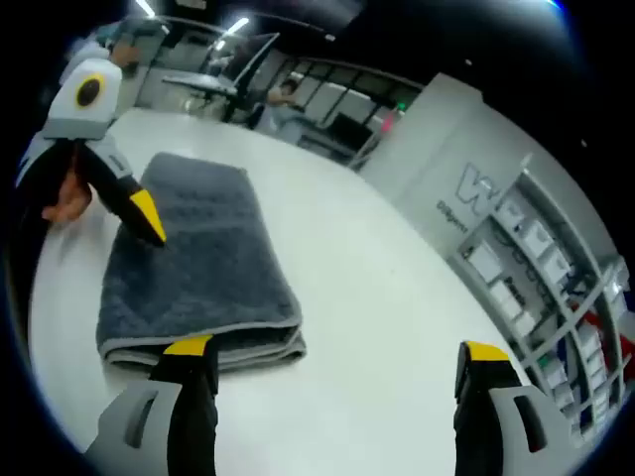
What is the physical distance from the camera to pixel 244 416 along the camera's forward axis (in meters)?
0.111

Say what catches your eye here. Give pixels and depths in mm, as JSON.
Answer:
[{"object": "folded grey towel", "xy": [192, 263], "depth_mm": 156}]

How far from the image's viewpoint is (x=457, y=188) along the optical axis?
2188 mm

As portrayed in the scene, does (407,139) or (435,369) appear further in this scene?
(407,139)

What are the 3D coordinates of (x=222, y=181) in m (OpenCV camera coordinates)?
(-0.165, -0.100, 0.278)

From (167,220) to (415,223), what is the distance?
8.918 ft

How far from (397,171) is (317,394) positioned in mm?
2736

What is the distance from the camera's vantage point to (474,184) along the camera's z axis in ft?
6.730

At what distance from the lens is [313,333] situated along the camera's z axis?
216 millimetres

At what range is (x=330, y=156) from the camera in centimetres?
256.0

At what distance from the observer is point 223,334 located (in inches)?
5.03

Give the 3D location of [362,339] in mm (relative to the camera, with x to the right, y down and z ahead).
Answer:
(40, 118, 249)

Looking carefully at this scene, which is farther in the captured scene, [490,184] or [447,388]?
[490,184]

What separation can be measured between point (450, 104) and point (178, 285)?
308.8cm

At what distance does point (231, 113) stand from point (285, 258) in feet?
2.554

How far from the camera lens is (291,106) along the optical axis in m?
2.347

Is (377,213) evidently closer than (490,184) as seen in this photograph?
Yes

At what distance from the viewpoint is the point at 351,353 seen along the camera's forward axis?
222 millimetres
